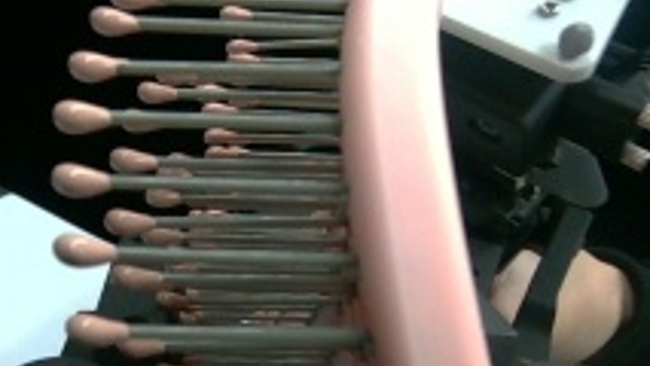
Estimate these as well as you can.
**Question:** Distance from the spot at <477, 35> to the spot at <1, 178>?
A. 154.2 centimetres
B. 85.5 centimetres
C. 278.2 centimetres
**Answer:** A

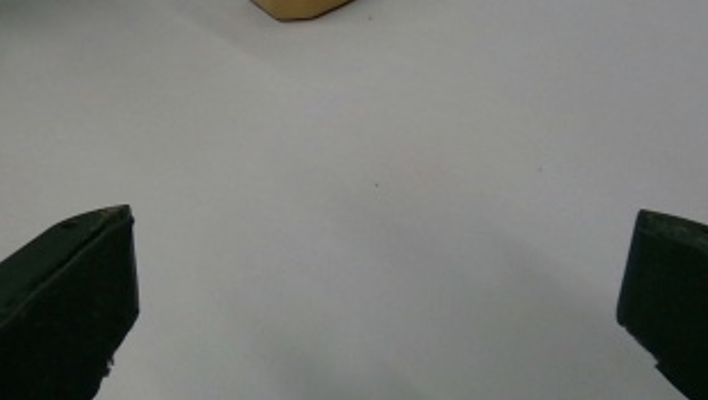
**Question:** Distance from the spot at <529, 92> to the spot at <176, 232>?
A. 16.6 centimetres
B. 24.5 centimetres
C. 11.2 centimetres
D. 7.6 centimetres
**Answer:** A

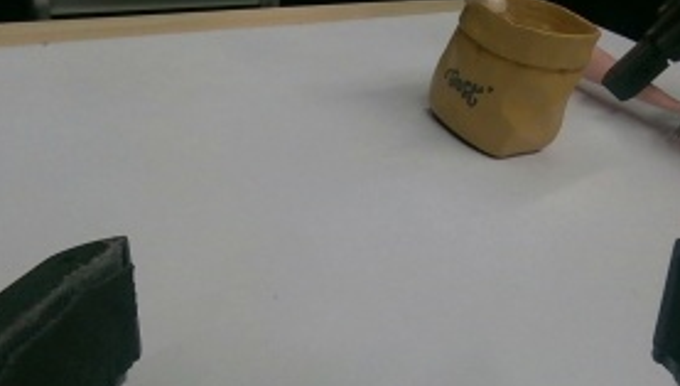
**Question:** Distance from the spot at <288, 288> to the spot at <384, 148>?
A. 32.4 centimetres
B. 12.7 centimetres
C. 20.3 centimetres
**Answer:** B

